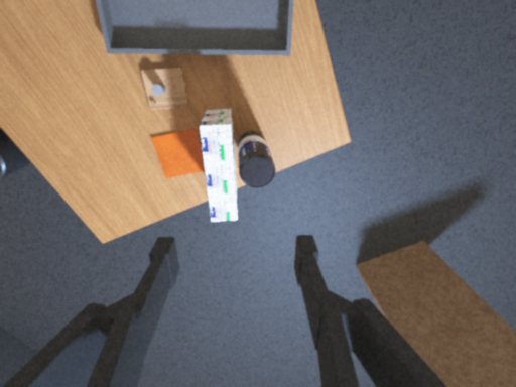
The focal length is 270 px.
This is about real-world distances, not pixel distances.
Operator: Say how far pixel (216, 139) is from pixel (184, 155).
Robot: 6 in
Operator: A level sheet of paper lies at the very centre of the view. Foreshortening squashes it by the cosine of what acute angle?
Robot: 28 degrees
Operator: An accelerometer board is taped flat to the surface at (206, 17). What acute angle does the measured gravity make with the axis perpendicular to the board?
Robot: 0 degrees
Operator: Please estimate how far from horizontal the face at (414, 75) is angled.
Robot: 0 degrees
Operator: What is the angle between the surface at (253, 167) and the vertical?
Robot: 90 degrees
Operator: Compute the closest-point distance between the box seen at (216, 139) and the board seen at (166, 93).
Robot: 1 in
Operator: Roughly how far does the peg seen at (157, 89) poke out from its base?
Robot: 1 in
